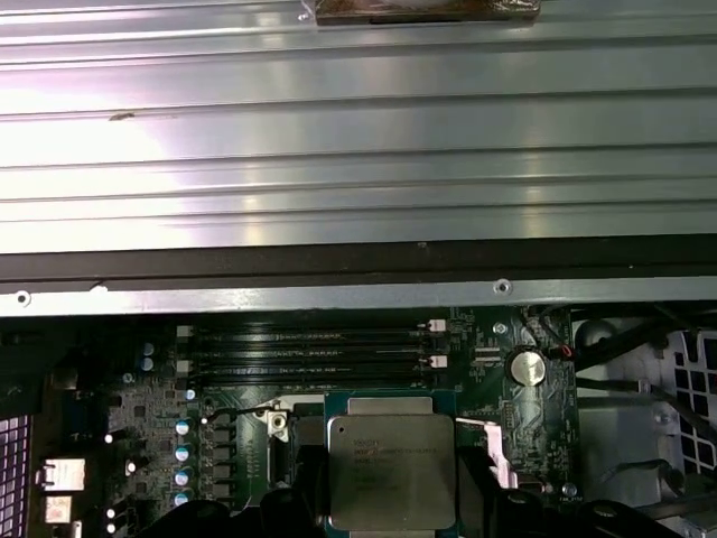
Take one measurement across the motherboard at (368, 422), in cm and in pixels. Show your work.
Physical size ≈ 30.5 cm
Opposite edges: (63, 429), (577, 418)
Size in the image = √((577 - 63)² + (429 - 418)²) = 514 px
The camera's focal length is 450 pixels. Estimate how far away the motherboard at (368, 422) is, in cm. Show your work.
Depth = focal length · physical size / size in the image = 450 · 30.5 / 514 = 26.7 cm
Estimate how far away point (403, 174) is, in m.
0.312
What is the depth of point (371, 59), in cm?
31.8
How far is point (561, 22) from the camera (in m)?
0.316
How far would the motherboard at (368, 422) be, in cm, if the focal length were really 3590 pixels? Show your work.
Depth = focal length · physical size / size in the image = 3590 · 30.5 / 514 = 213.0 cm
